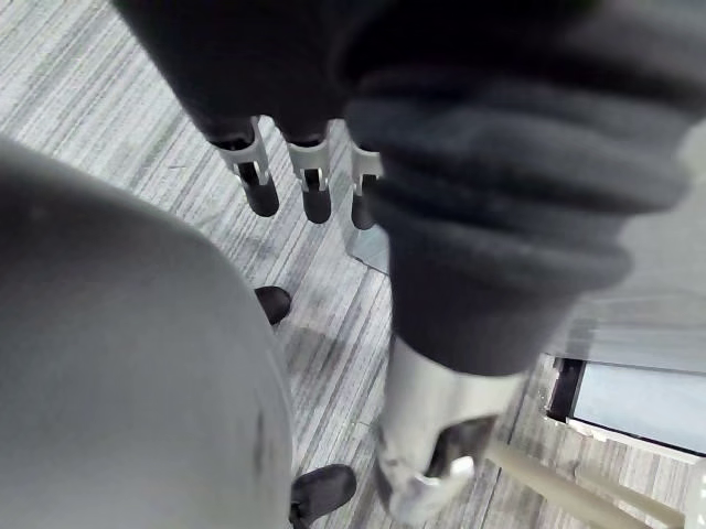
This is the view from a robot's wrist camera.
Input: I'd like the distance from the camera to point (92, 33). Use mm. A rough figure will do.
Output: About 552 millimetres.
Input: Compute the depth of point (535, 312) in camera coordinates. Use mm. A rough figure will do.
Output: Estimated at 51 millimetres.
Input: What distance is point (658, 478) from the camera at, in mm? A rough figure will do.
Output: Roughly 731 millimetres.
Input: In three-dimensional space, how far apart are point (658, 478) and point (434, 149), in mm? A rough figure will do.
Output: About 1059 millimetres, straight-line.
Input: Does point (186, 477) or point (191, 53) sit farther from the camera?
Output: Looks like point (186, 477).
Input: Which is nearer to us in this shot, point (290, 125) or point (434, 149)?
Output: The nearer one is point (434, 149).
